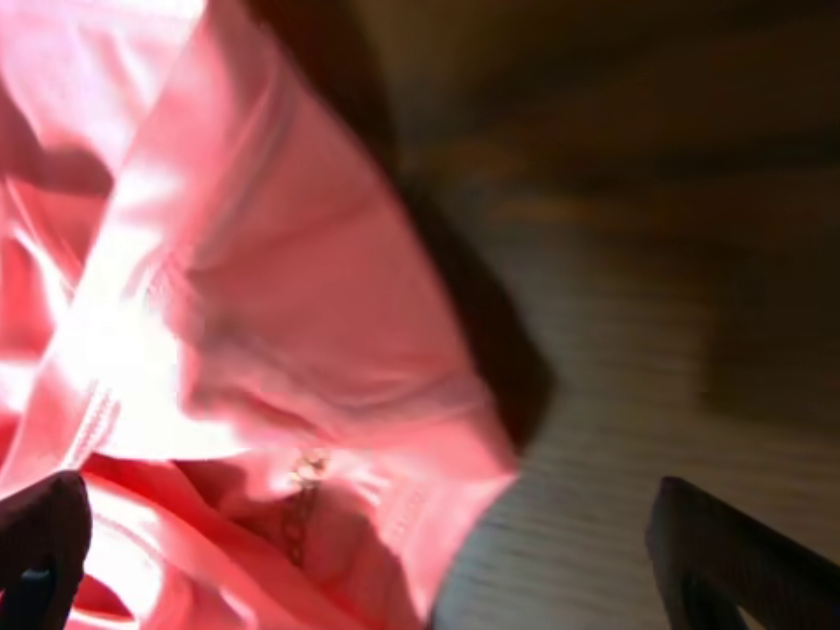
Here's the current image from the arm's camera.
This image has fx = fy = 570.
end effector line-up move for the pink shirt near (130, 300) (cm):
left 4.3 and up 3.0
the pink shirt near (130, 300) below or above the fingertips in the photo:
above
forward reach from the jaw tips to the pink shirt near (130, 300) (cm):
2.3
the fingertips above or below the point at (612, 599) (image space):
above
